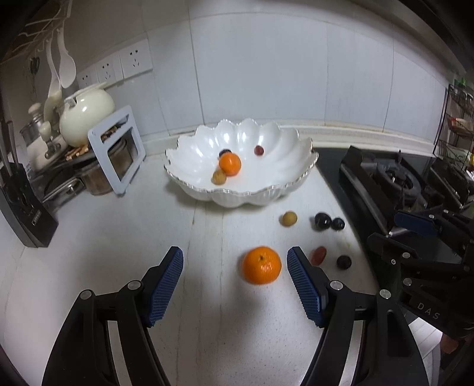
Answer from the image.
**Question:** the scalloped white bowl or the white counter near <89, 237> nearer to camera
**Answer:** scalloped white bowl

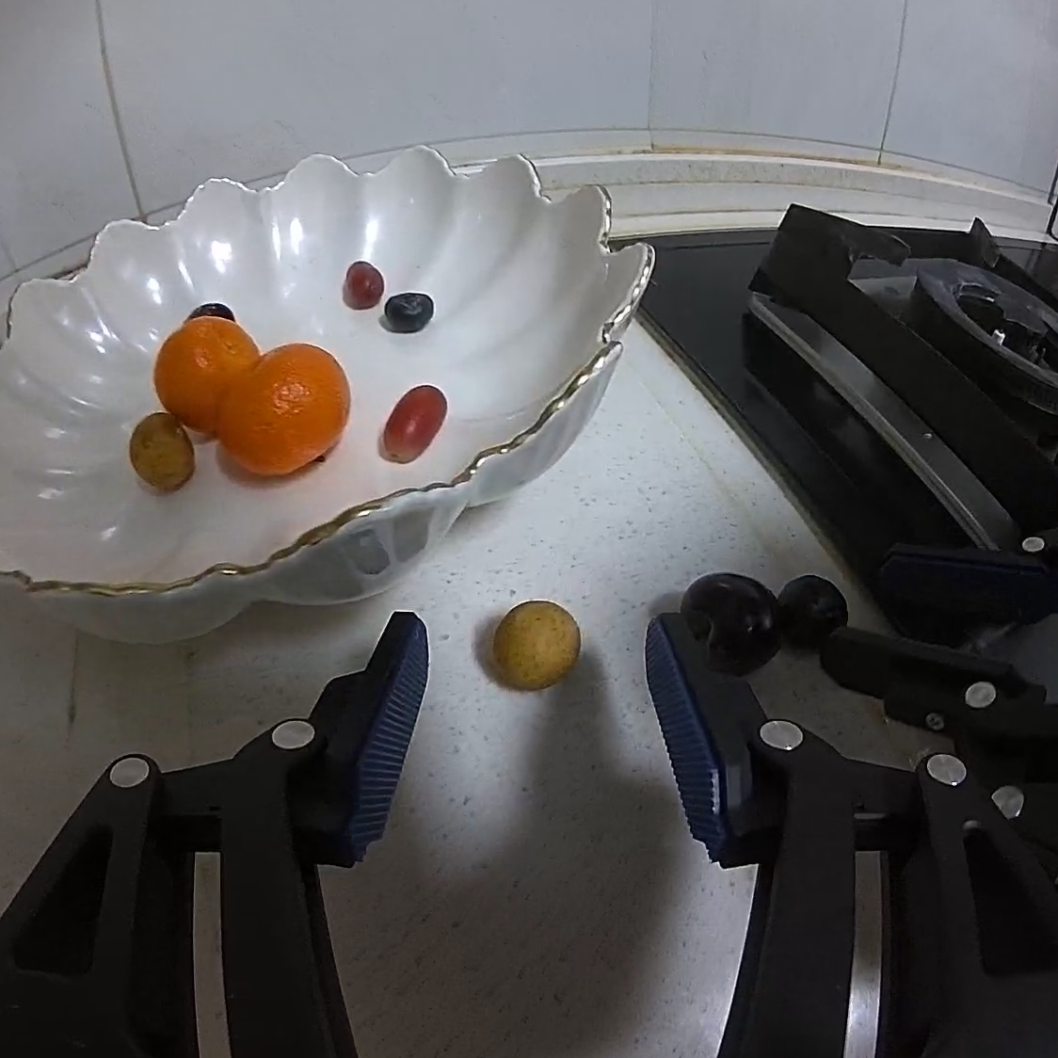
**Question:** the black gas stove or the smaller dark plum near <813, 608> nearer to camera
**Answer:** smaller dark plum

